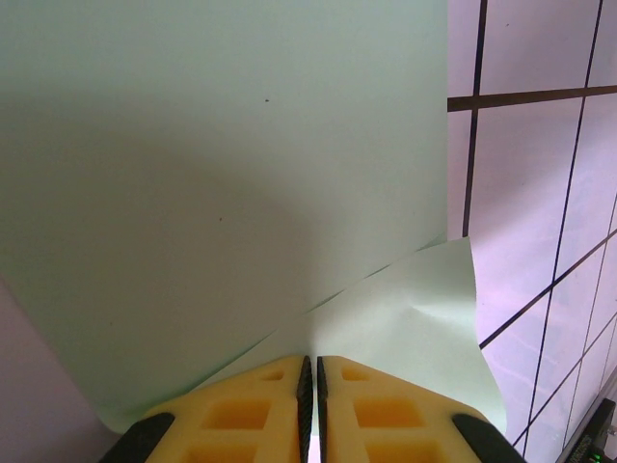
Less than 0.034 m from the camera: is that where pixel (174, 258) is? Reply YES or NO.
NO.

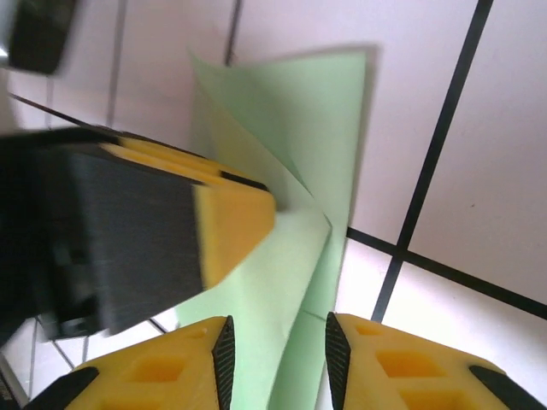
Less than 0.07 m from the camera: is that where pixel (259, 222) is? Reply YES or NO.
NO.

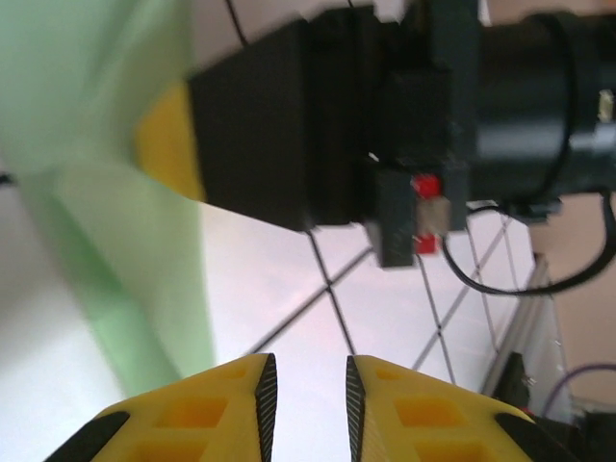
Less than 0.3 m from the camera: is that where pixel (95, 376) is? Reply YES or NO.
YES.

